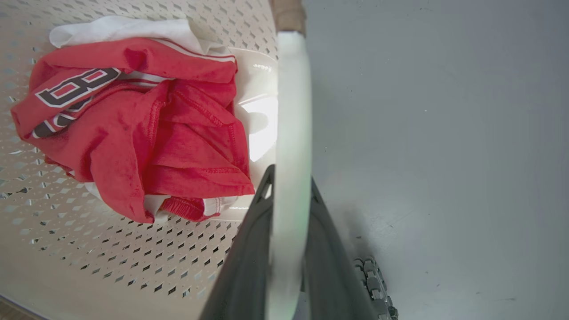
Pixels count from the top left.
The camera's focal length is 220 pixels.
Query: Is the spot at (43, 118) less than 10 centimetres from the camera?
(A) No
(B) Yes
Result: A
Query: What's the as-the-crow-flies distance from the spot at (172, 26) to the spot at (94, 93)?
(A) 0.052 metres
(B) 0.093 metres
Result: B
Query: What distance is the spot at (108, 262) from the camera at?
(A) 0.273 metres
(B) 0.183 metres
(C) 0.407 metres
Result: B
